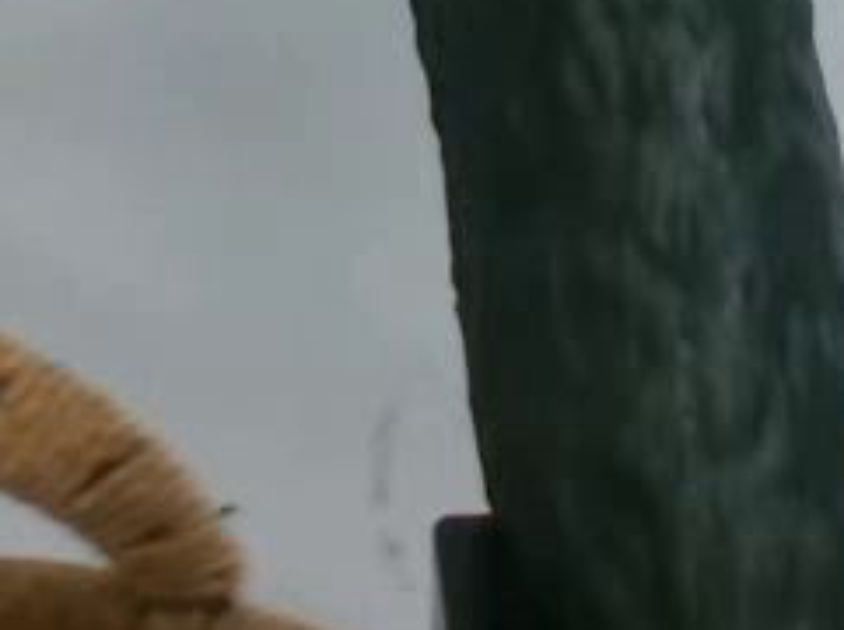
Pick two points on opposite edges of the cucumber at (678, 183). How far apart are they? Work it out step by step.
Actual size ~ 2.9 cm
Opposite edges: (450, 217), (838, 160)
Size in the image = sqrt((838 - 450)**2 + (217 - 160)**2) = 392 px
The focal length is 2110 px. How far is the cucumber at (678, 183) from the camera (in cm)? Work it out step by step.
Depth = focal length * actual size / size in the image = 2110 * 2.9 / 392 = 15.6 cm
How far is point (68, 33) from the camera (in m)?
0.449
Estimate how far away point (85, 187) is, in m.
0.429
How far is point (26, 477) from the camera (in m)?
0.253
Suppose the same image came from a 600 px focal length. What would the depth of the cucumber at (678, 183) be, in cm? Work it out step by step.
Depth = focal length * actual size / size in the image = 600 * 2.9 / 392 = 4.4 cm
